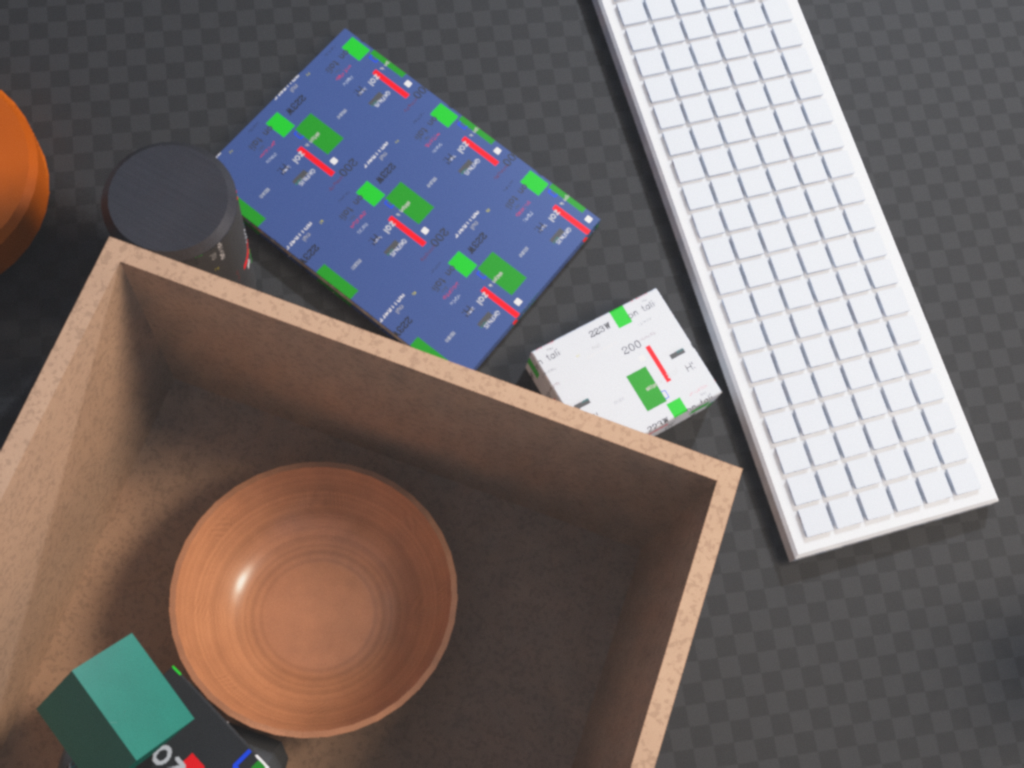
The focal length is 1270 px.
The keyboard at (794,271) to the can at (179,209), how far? Close to 36.4 cm.
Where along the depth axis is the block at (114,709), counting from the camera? Estimated at 52.3 cm.
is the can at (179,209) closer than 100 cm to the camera yes
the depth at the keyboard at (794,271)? Close to 76.7 cm.
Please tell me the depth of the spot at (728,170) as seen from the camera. It's roughly 78.4 cm from the lens.
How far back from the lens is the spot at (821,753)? I'd estimate 69.7 cm.
